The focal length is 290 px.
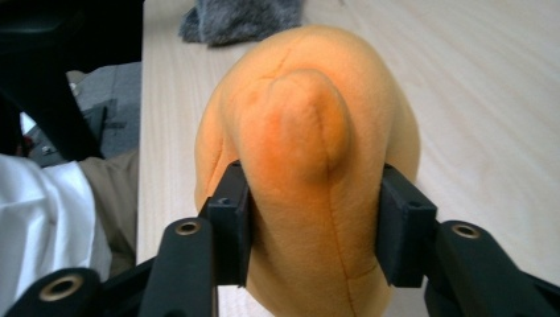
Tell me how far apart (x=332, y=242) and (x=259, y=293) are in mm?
33

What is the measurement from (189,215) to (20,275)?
17.1 cm

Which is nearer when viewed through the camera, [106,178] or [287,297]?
[287,297]

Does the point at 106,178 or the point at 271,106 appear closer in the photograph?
the point at 271,106

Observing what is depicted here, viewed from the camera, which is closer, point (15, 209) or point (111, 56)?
point (15, 209)

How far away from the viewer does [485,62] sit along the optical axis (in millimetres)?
267

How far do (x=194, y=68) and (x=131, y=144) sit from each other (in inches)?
41.50

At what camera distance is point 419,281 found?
0.073m

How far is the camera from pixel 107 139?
4.171ft

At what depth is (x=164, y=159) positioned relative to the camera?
249mm

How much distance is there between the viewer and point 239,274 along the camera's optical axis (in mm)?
73

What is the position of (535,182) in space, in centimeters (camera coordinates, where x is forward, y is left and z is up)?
(19.0, -17.0, -1.6)

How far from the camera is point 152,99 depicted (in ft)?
0.989

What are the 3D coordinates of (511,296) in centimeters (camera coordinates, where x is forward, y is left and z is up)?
(4.8, -3.9, -2.3)

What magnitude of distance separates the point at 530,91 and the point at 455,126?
7.6cm

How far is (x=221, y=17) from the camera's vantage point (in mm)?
321

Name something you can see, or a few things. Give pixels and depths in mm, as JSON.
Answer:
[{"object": "pale wooden table", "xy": [490, 99], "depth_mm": 238}, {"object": "orange plush toy", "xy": [307, 164], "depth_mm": 70}, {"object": "white sleeve", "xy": [46, 225], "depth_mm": 278}, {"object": "grey fuzzy cloth", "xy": [241, 20], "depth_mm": 323}]

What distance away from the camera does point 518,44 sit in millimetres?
276
